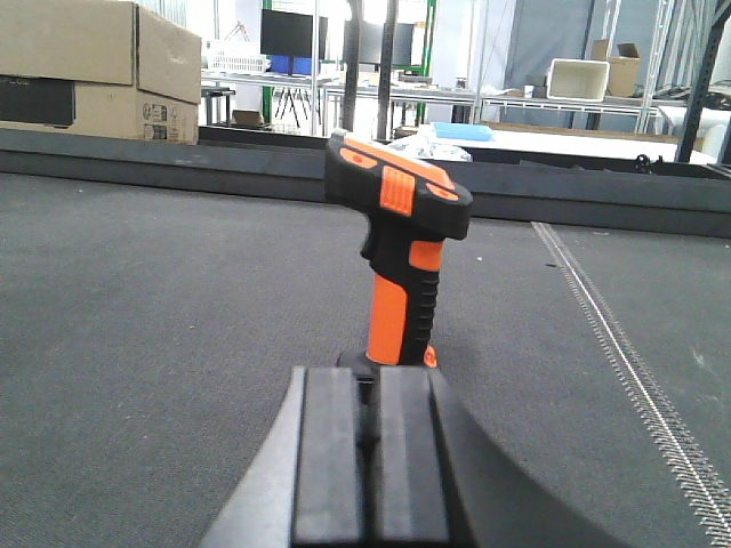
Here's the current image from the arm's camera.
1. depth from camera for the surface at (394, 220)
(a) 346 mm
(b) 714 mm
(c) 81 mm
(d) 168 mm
(a) 346 mm
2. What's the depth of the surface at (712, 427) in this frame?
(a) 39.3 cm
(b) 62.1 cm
(a) 39.3 cm
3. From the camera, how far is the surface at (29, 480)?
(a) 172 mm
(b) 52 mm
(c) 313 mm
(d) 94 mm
(c) 313 mm
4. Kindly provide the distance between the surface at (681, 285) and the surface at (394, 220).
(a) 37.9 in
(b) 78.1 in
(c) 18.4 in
(c) 18.4 in
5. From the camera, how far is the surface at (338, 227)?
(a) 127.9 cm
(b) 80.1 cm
(b) 80.1 cm
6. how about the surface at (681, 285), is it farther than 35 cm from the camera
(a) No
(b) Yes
(b) Yes
